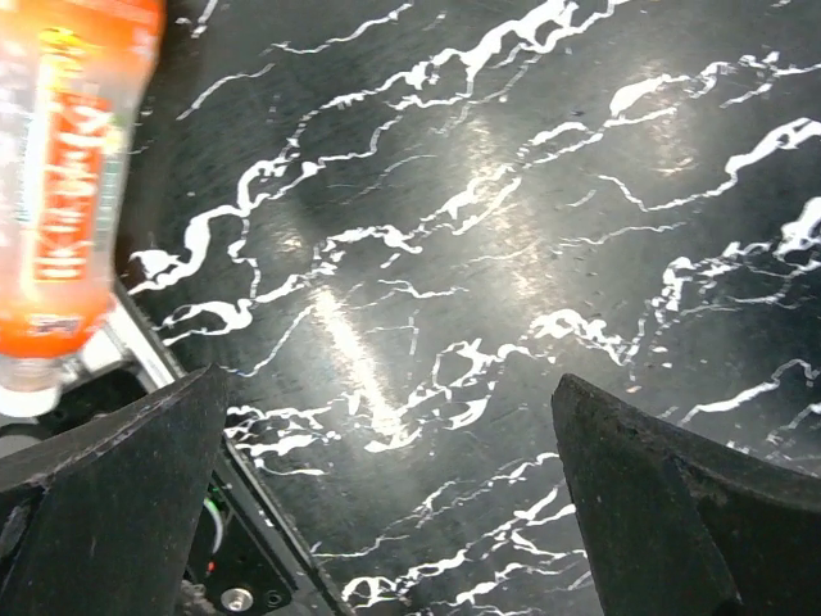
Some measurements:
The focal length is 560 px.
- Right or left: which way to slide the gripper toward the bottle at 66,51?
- left
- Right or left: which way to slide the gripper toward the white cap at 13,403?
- left
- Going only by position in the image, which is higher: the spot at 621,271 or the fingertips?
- In the image, the spot at 621,271 appears higher than the fingertips.
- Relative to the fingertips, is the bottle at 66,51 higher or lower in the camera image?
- In the camera image, the bottle at 66,51 appears higher than the fingertips.
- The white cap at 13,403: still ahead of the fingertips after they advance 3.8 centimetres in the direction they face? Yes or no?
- yes
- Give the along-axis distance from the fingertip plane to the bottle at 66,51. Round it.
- Around 12 centimetres to go.
